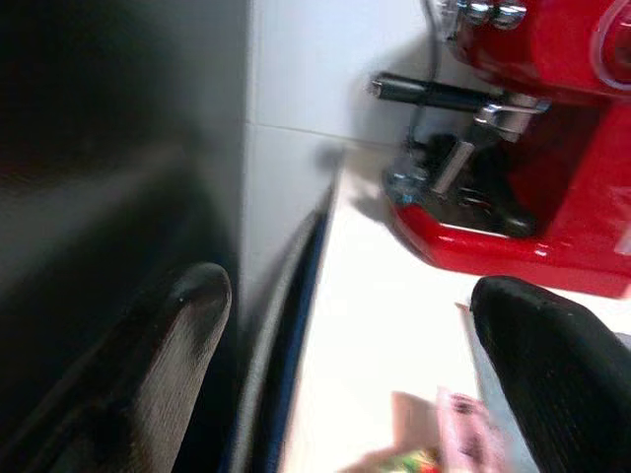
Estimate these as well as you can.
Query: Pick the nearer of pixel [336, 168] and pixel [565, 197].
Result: pixel [565, 197]
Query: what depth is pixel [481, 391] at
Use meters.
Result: 0.278 m
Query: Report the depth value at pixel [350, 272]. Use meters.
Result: 0.380 m
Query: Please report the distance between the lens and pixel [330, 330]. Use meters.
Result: 0.313 m
